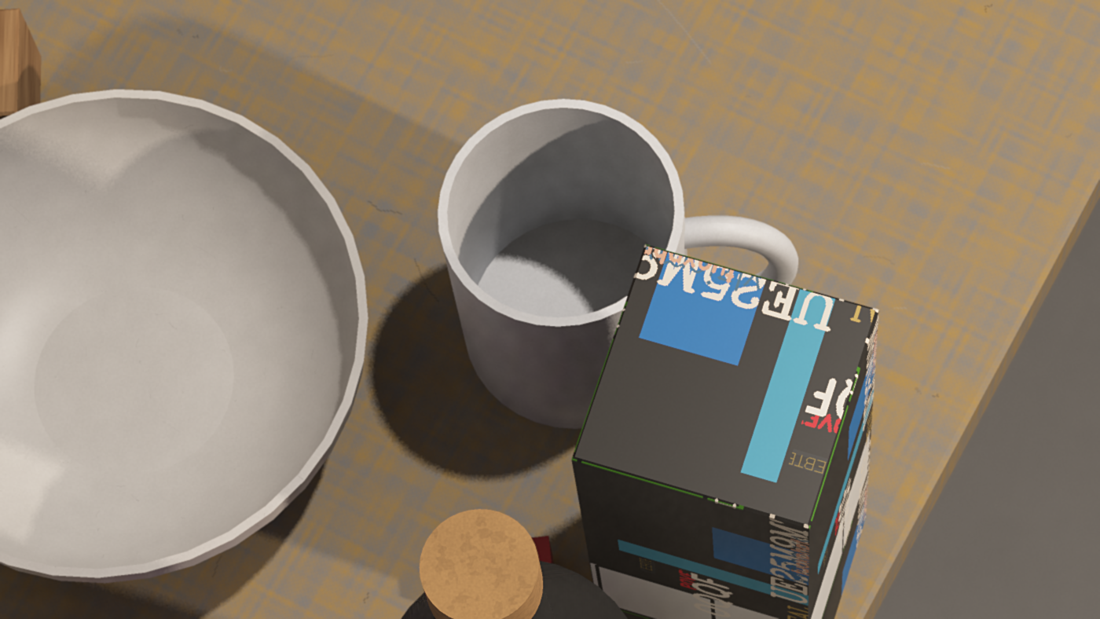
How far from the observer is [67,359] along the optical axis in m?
1.243

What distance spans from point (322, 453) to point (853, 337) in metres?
0.222

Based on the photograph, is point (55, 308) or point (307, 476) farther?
point (55, 308)

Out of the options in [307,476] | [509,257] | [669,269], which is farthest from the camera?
[509,257]

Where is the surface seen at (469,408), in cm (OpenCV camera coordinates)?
(-2.8, 3.4, 123.1)

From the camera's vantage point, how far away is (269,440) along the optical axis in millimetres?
1221

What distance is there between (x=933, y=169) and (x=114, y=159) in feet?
0.940

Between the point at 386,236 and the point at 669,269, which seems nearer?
the point at 669,269

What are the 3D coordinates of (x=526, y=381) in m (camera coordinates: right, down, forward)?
(-0.008, 0.024, 1.190)

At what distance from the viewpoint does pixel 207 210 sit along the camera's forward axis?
4.090ft

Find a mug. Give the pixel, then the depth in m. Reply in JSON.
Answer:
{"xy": [566, 246], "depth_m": 1.246}

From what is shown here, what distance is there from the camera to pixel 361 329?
3.886 feet

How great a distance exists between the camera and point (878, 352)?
122.9 centimetres

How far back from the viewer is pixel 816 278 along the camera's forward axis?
4.070ft

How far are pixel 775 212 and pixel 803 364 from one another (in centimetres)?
23.5

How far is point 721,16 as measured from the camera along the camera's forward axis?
127.9cm

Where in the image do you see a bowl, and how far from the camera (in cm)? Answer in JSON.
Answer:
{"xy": [163, 333], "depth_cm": 124.4}

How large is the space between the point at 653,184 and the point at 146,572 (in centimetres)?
21.0

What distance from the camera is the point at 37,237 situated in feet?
4.099
